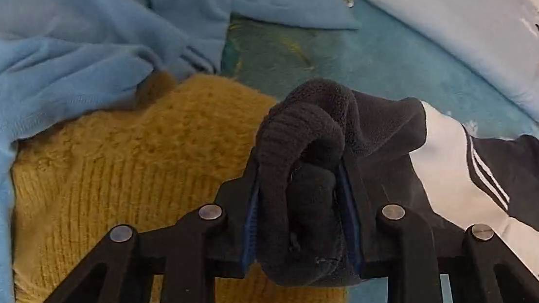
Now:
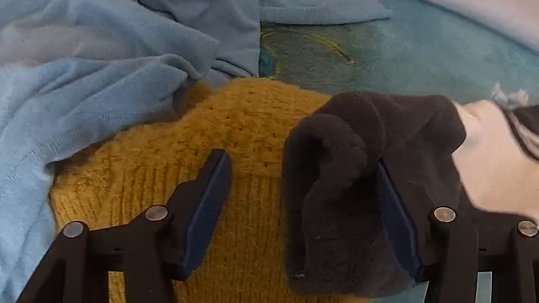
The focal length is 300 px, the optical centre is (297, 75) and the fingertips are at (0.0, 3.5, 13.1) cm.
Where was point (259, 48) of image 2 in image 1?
[224, 40]
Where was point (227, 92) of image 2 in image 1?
[188, 92]
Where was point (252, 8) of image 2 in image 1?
out of view
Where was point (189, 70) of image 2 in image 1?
[155, 63]
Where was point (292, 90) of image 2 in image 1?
[249, 94]
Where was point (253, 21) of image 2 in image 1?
[224, 12]
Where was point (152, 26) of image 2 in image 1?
[127, 12]
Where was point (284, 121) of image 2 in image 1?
[237, 129]
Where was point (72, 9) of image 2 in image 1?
out of view
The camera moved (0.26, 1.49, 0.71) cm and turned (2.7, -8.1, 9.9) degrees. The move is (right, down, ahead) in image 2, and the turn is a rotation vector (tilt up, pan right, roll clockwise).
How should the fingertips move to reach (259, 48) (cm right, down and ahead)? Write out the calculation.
Match in image 1: (224, 40)
Lens distortion: small
Without the rotation = (224, 40) rotated by (-2.7, 8.1, -9.9) degrees = (264, 64)
Parallax in y = 64 - 48 = 16 px
Pixels from centre = 64 - 75 = -11 px
Depth = (focal length × move down - pixels from centre × move ahead) / parallax = (300 × 1.49 - (-11) × 0.71) / 16 = (447 - (-7.81)) / 16 = 454.81 / 16 = 28.4 cm
Right of the camera = (x - centre x) × depth / focal length = (259 - 297) × 28.4 / 300 = -3.6 cm
Down from the camera = (y - centre y) × depth / focal length = (48 - 75) × 28.4 / 300 = -2.6 cm
From the fingertips = (right, down, depth) - fingertips = (-3.6, -2.6, 28.4) - (0.0, 3.5, 13.1) = (-3.6, -6.1, 15.3) cm
If I closed now, would that point be between the fingertips? no
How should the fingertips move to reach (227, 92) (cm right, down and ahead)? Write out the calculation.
Match in image 1: (188, 92)
Lens distortion: too large to triangulate
Depth ≈ 15.0 cm
Right of the camera = (x - centre x) × depth / focal length = (227 - 297) × 15.0 / 300 = -3.5 cm
Down from the camera = (y - centre y) × depth / focal length = (92 - 75) × 15.0 / 300 = 0.8 cm
From the fingertips = (right, down, depth) - fingertips = (-3.5, 0.8, 15.0) - (0.0, 3.5, 13.1) = (-3.5, -2.7, 1.9) cm
If I closed now, would that point be between the fingertips? no
